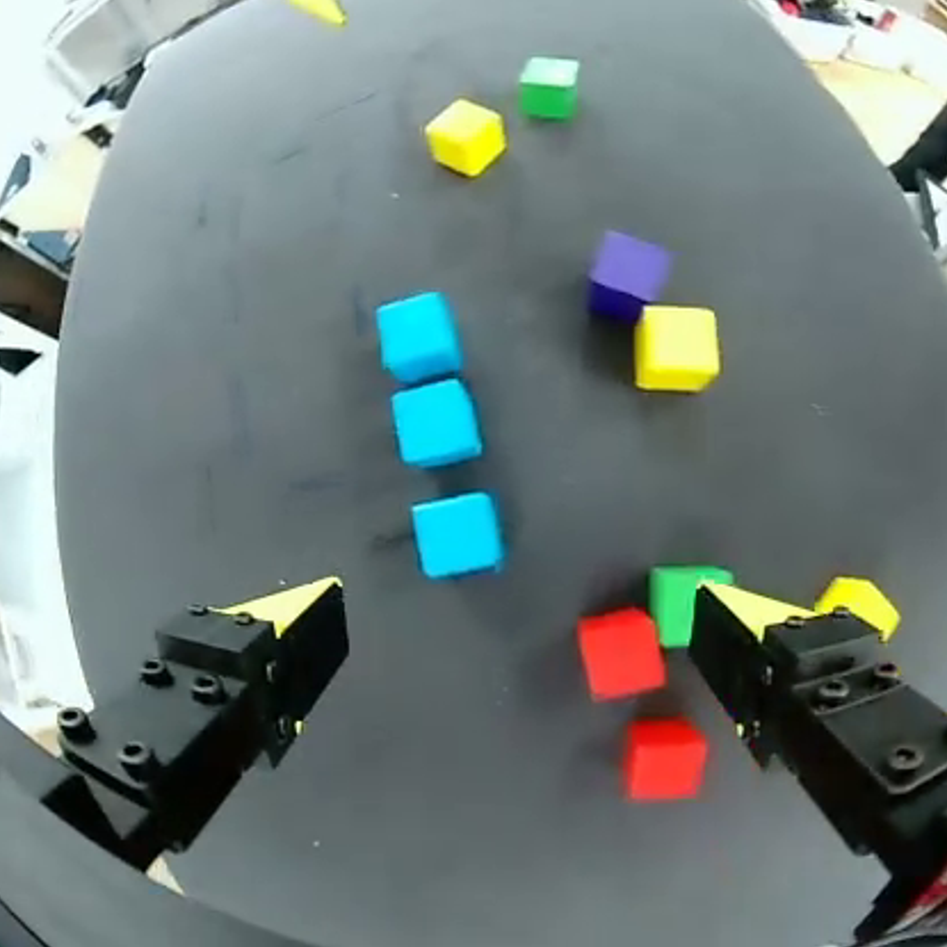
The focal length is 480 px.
Can I get the width of the blue cube at (457, 528)?

3.5 centimetres

I want to know how far the blue cube at (457, 528) is from the camera.

19.0 centimetres

Tell me how far into the scene the green cube at (548, 81) sits, measured from the camera.

24.0 centimetres

